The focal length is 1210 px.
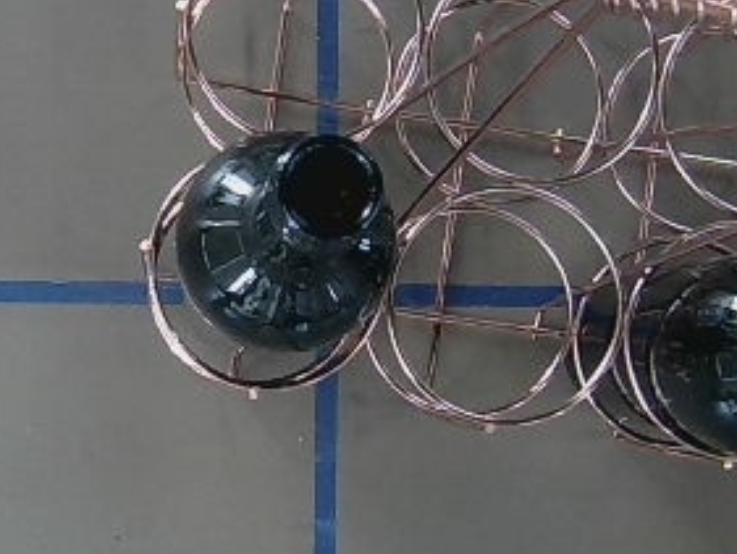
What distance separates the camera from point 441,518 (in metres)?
0.55

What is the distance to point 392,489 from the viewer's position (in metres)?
0.54

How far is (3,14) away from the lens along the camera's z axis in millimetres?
532

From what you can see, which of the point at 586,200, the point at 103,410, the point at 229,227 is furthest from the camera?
the point at 586,200

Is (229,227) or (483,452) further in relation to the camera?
(483,452)

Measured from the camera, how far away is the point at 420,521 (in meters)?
0.55

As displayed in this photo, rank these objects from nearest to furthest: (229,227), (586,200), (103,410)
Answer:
(229,227) < (103,410) < (586,200)

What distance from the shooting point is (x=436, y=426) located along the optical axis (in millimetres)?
550

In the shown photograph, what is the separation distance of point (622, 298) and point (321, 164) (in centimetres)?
19.6

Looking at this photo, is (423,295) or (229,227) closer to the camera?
(229,227)

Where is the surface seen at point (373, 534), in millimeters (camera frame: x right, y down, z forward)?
(2, 115, 541)

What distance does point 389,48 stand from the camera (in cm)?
53.8

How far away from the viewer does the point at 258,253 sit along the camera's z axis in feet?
1.18

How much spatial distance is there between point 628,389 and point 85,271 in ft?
0.77

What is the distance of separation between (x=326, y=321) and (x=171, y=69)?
204 mm

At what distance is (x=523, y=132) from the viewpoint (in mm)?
561

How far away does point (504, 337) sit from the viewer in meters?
0.56

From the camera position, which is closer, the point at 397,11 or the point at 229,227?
the point at 229,227

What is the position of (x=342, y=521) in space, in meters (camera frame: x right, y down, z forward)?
(-0.012, 0.109, 0.540)

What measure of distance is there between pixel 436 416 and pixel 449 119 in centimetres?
13.6

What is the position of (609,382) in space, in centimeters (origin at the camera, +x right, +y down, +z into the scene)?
(9.6, 4.2, 49.8)

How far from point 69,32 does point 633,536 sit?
0.34m

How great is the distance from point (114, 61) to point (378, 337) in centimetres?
17.1
